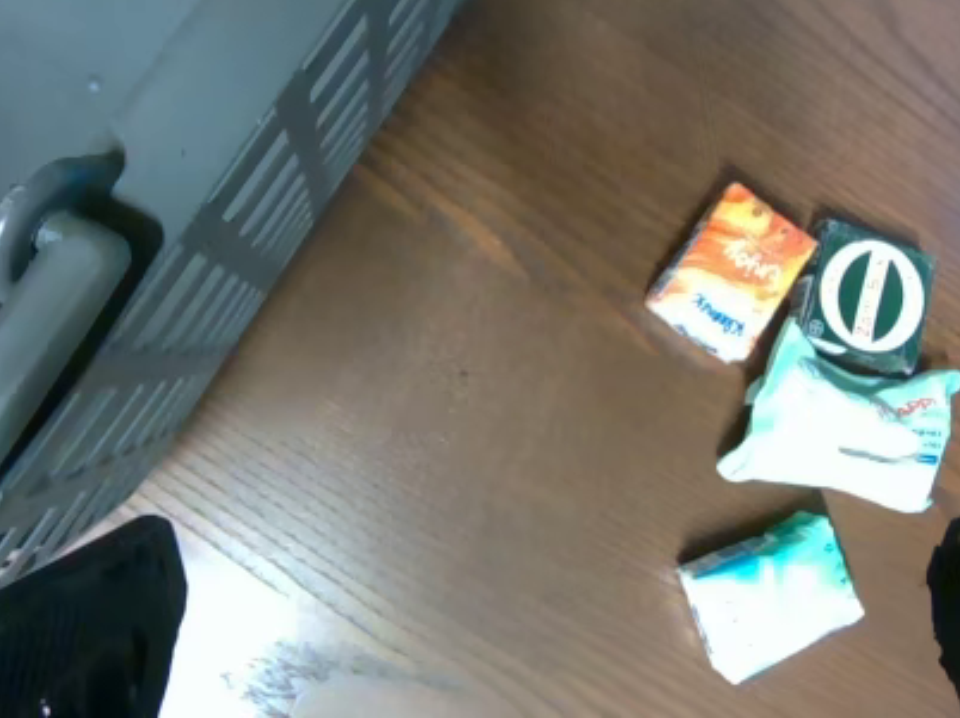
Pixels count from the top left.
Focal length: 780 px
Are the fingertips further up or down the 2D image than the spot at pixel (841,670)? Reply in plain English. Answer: In the 2D image, the fingertips appear further up.
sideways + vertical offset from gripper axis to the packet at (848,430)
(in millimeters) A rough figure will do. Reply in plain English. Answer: Move 141mm to the right and 148mm down.
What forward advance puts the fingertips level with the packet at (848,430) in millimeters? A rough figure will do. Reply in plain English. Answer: The packet at (848,430): 228mm.
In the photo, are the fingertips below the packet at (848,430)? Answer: Yes.
